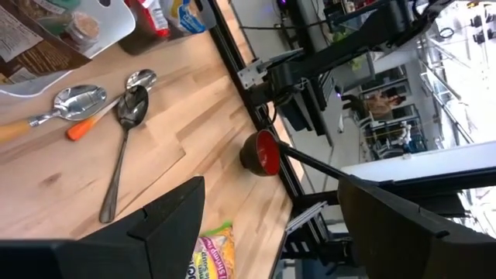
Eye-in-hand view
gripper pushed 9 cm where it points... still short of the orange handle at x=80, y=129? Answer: yes
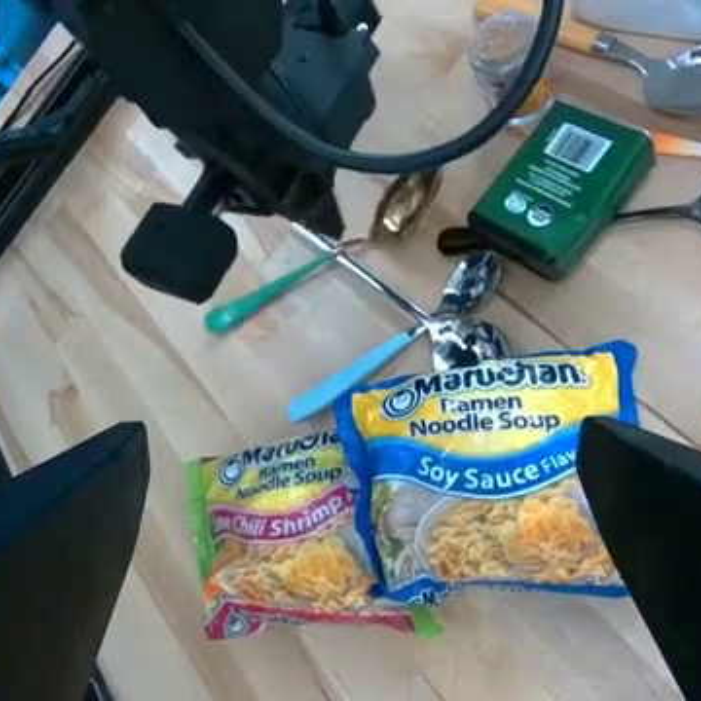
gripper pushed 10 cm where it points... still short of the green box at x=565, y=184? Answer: yes
